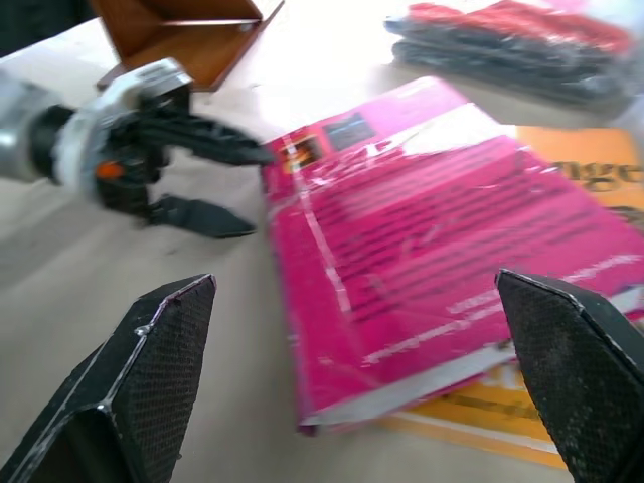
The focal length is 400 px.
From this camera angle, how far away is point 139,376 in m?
0.063

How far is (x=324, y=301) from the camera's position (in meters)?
0.191

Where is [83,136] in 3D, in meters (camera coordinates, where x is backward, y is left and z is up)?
(-0.237, 0.142, 0.064)

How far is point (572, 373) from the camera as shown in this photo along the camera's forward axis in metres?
0.071

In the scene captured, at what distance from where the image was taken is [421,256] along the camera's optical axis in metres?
0.191

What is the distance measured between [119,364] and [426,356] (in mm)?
130

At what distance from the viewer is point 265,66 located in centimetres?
45.6

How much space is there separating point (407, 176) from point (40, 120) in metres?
0.227

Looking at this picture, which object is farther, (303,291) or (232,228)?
(232,228)

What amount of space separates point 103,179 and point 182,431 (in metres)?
0.209

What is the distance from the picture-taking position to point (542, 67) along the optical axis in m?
0.328

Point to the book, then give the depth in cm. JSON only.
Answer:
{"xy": [423, 242], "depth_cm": 19.6}

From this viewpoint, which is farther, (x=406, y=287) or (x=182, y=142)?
(x=182, y=142)

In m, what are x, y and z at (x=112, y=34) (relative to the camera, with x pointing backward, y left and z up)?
(-0.500, 0.264, 0.267)

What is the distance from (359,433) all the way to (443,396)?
41mm

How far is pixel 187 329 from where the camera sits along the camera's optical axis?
0.272ft

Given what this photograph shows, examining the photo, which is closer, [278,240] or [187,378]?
[187,378]

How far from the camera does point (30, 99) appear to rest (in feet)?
0.800
